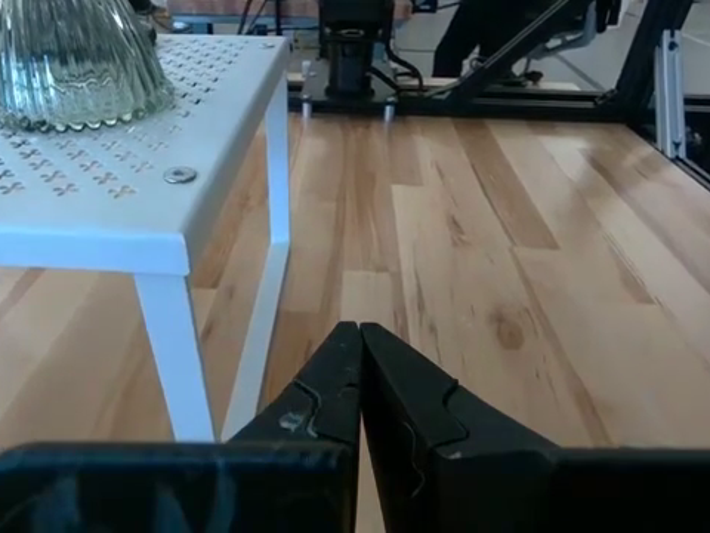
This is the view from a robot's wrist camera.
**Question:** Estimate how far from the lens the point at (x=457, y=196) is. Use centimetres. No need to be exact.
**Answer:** 46 cm.

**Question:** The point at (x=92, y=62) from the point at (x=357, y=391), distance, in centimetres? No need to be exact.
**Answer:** 16 cm.

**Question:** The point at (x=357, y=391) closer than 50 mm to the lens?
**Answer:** No.

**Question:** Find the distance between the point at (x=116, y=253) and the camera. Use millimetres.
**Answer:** 116 mm.

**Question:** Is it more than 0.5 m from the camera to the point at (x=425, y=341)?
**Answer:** No.

